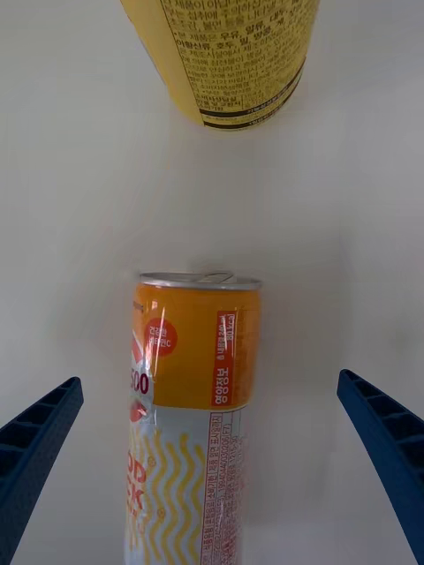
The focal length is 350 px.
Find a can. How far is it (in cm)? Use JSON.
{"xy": [197, 415], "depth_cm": 12.4}
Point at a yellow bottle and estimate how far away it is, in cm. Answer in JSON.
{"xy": [228, 53], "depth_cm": 9.7}
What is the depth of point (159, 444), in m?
0.126
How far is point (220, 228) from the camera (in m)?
0.168
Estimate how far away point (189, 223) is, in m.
0.169
